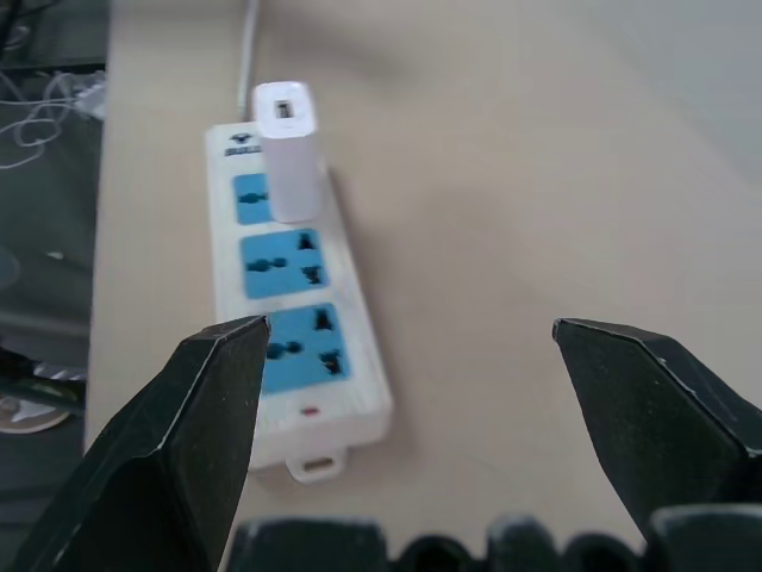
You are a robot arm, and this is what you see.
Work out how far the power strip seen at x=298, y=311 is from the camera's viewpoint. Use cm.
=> About 18.8 cm.
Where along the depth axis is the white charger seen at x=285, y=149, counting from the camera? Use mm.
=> About 187 mm.
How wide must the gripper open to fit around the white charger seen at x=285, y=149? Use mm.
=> About 22 mm.
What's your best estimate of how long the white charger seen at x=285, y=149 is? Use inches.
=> About 2.4 in.
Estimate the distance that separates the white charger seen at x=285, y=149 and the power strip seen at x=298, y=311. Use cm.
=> About 6.5 cm.
